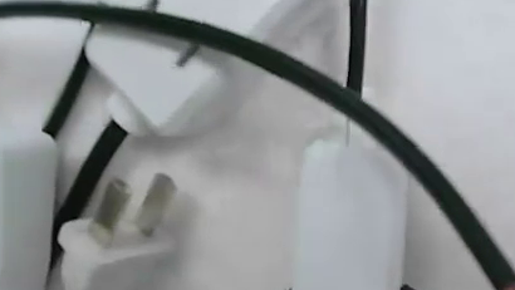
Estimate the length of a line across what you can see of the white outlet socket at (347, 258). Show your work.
Physical size ~ 2.3 cm
Edges: (294, 253), (404, 264)
Size in pixels = sqrt((404 - 294)**2 + (264 - 253)**2) = 111 px
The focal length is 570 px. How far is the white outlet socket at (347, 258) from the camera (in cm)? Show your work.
Depth = focal length * physical size / size in pixels = 570 * 2.3 / 111 = 11.8 cm
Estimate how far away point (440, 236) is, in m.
0.129
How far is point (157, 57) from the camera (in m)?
0.120
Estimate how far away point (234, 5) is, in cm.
11.7
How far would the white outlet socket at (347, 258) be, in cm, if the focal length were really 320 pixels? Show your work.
Depth = focal length * physical size / size in pixels = 320 * 2.3 / 111 = 6.6 cm
